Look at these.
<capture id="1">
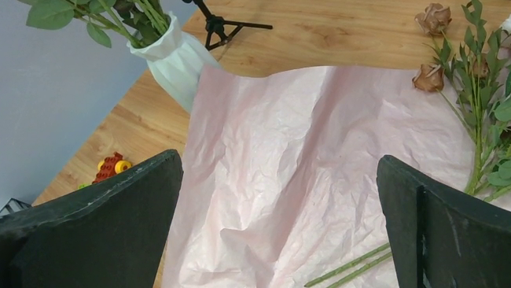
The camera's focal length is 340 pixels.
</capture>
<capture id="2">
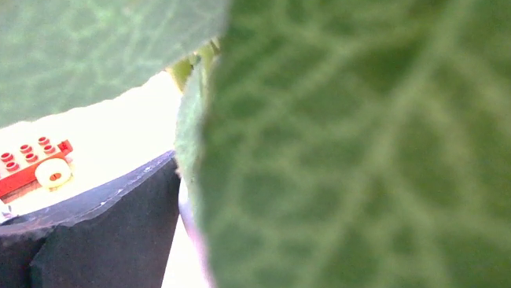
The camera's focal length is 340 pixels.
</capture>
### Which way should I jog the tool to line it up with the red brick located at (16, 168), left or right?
I'd say left.

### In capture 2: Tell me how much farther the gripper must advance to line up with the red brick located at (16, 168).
3.2 inches in the pointing direction.

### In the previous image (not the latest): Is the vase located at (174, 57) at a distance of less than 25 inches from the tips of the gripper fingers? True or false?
True

